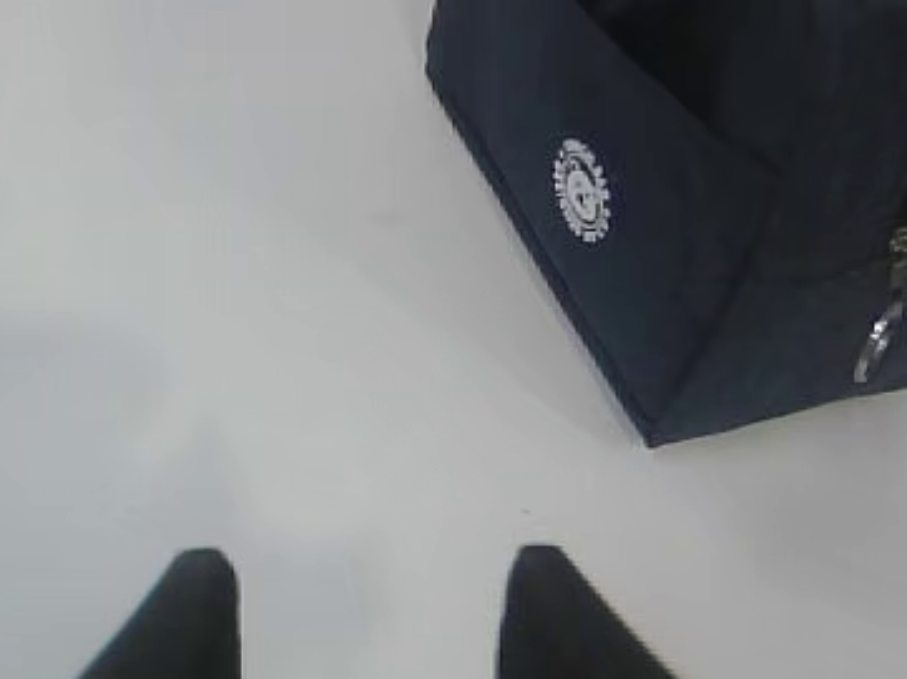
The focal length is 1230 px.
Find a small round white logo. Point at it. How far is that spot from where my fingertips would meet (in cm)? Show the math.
Where the fingertips would meet: pixel (366, 636), depth ≈ 12.0 cm
Small round white logo: pixel (581, 182), depth ≈ 40.0 cm
Forward = object depth - fingertip depth = 40.0 - 12.0 = 28.0 cm
Right of the fingertips ≈ 7.5 cm
Down from the fingertips ≈ -7.3 cm
Distance = √(forward² + right² + down²) = √(28.0² + 7.5² + (-7.3)²) = 29.9 cm
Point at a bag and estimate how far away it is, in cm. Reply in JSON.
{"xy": [782, 13], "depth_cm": 30.4}
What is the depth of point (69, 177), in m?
0.49
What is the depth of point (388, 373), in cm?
42.6
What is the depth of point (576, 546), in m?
0.38
